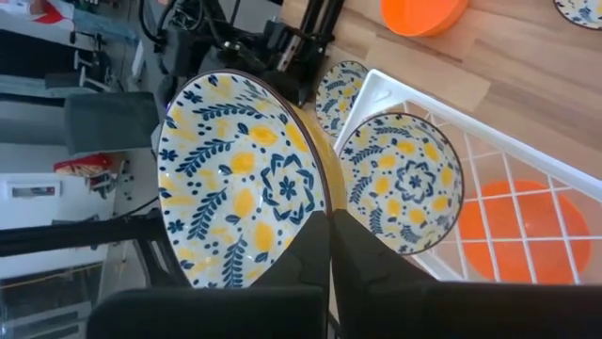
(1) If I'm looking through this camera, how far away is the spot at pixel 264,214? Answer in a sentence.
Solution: The camera's distance to the spot at pixel 264,214 comes out to 6.8 in.
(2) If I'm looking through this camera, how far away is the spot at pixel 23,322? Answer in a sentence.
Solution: The camera's distance to the spot at pixel 23,322 comes out to 189.8 in.
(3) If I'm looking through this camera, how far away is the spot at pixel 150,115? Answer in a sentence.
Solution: The camera's distance to the spot at pixel 150,115 comes out to 67.3 in.
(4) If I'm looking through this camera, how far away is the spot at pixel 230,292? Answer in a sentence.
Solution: The camera's distance to the spot at pixel 230,292 comes out to 1.4 in.
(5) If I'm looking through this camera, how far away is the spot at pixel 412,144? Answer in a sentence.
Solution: The camera's distance to the spot at pixel 412,144 comes out to 11.2 in.
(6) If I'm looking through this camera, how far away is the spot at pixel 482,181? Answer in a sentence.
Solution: The camera's distance to the spot at pixel 482,181 comes out to 10.3 in.
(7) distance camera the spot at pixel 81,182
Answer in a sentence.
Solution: The camera's distance to the spot at pixel 81,182 comes out to 184.9 in.
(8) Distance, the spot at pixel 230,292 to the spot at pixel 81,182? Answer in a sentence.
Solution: The 3D distance between the spot at pixel 230,292 and the spot at pixel 81,182 comes to 226.5 in.
